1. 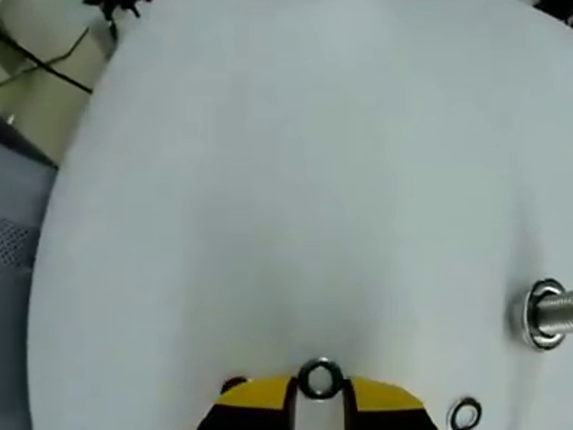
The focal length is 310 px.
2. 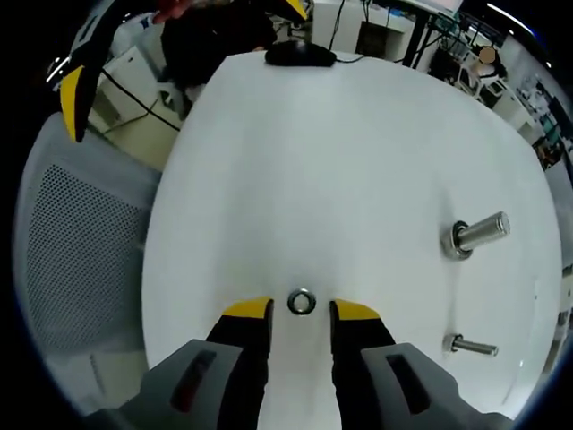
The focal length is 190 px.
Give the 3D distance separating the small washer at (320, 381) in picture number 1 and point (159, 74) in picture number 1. 20.3 cm
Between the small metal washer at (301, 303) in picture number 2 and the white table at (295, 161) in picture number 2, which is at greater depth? the white table
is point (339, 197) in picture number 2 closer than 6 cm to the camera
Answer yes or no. no
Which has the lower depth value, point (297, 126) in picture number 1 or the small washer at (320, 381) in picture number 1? the small washer at (320, 381) in picture number 1
